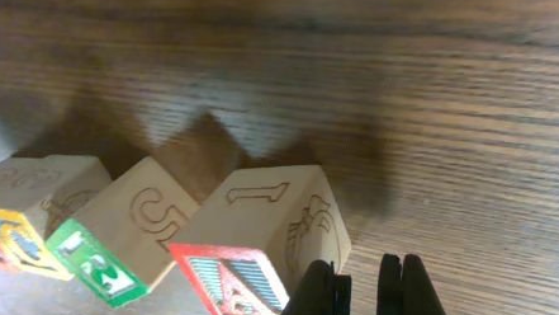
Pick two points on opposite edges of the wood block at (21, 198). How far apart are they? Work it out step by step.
True size ≈ 3.7 cm
Edges: (7, 261), (30, 159)
Size in the image = √((30 - 7)² + (261 - 159)²) = 105 px
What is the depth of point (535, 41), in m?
0.074
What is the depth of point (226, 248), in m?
0.090
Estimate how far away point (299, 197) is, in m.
0.099
